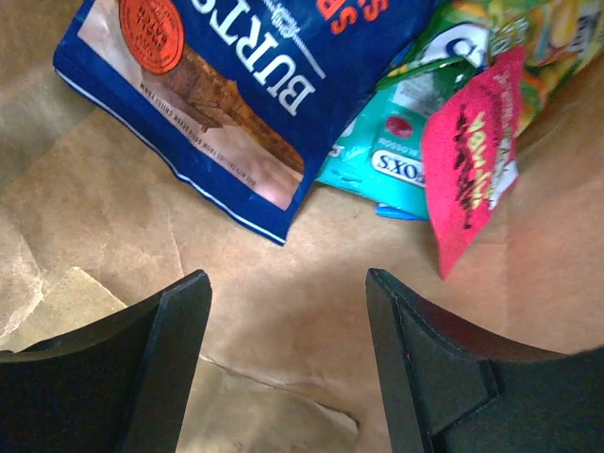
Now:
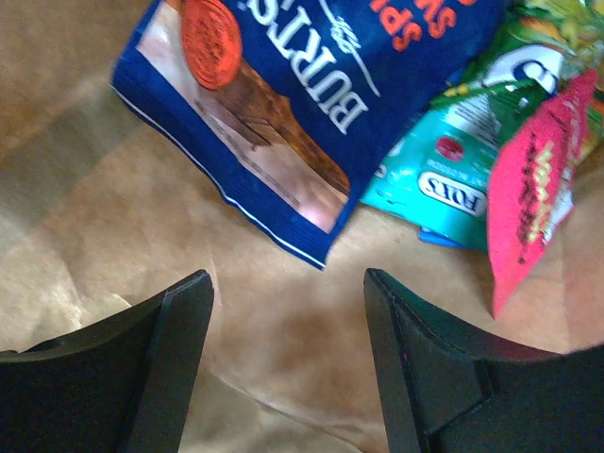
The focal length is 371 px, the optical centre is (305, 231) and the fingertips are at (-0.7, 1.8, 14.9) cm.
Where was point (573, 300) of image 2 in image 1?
[512, 258]
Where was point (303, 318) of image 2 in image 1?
[266, 291]
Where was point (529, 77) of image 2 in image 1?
[459, 54]
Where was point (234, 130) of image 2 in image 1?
[183, 113]
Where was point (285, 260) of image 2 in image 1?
[245, 237]
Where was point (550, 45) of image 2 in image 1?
[478, 24]
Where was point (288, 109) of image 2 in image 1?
[236, 92]
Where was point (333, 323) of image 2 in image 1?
[295, 294]
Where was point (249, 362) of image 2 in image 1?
[215, 333]
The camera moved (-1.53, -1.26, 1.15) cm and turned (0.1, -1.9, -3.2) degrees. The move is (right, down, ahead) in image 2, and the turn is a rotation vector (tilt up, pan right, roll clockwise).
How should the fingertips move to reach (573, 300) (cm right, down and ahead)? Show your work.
Match in image 1: (512, 258)
Lens distortion: small
Without the rotation = (512, 258) rotated by (-0.1, 1.9, 3.2) degrees = (527, 271)
Shift in x = 527 − 573 = -46 px
Pixels from centre = 527 − 305 = 222 px
Depth = (focal length × move right − pixels from centre × move ahead) / shift = (371 × (-1.53) − 222 × 1.15) / (-46) = (-567.63 − 255.3) / (-46) = -822.93 / (-46) = 17.9 cm
Right of the camera ≈ 13.1 cm
Down from the camera ≈ 3.4 cm
Offset = (right, down, depth) − fingertips = (13.1, 3.4, 17.9) − (-0.7, 1.8, 14.9) = (13.8, 1.6, 3.0) cm
Would the fingertips close on that exact spot? no
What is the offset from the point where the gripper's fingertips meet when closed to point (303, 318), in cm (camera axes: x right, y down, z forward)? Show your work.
Match in image 1: (266, 291)
Lens distortion: small
Without the rotation = (266, 291) rotated by (-0.1, 1.9, 3.2) degrees = (275, 290)
Shift in x = 275 − 303 = -28 px
Pixels from centre = 275 − 305 = -30 px
Depth = (focal length × move right − pixels from centre × move ahead) / shift = (371 × (-1.53) − (-30) × 1.15) / (-28) = (-567.63 − (-34.5)) / (-28) = -533.13 / (-28) = 19.0 cm
Right of the camera = (x − centre x) × depth / focal length = (303 − 305) × 19.0 / 371 = -0.1 cm
Down from the camera = (y − centre y) × depth / focal length = (318 − 231) × 19.0 / 371 = 4.5 cm
Offset = (right, down, depth) − fingertips = (-0.1, 4.5, 19.0) − (-0.7, 1.8, 14.9) = (0.6, 2.7, 4.1) cm
Would the fingertips close on that exact spot? no
